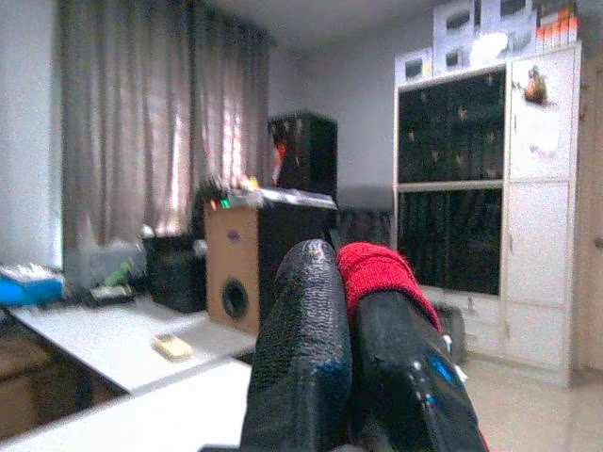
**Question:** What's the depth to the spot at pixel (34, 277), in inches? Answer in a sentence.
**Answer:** The z-distance from the camera to the spot at pixel (34, 277) is 52.3 in.

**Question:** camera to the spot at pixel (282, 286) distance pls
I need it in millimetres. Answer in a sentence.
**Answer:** The camera sees the spot at pixel (282, 286) at a depth of 76 mm.

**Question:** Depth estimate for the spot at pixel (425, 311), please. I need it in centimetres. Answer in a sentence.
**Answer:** From the viewpoint of this photo, the spot at pixel (425, 311) is 7.2 cm away.

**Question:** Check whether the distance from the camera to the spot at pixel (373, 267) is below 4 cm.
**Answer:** no

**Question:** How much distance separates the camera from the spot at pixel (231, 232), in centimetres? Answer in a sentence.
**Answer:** The distance from the camera to the spot at pixel (231, 232) is 102.6 cm.

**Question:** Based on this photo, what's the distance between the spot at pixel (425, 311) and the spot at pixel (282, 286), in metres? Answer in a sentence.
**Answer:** The 3D distance between the spot at pixel (425, 311) and the spot at pixel (282, 286) comes to 0.028 m.

